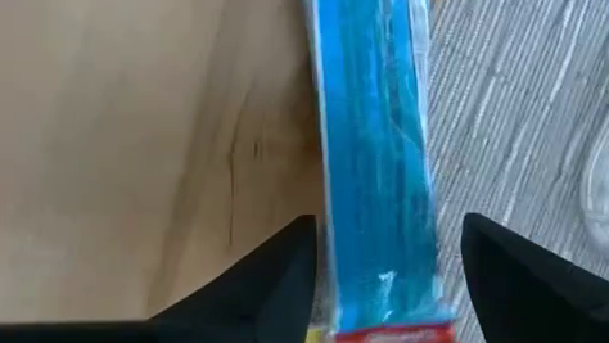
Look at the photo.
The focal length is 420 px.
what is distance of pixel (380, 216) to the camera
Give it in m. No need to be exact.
Its depth is about 0.10 metres.
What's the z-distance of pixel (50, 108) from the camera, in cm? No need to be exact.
Approximately 11 centimetres.
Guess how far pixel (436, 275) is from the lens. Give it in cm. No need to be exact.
Roughly 10 centimetres.
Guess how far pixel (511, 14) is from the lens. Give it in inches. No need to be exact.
Estimated at 5 inches.
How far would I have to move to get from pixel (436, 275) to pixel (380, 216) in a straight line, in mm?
roughly 21 millimetres
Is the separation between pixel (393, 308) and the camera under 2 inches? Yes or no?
No.
